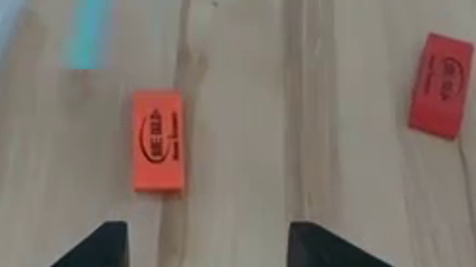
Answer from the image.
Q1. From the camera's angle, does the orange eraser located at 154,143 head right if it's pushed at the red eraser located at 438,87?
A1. Yes.

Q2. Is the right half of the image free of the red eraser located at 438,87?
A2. No.

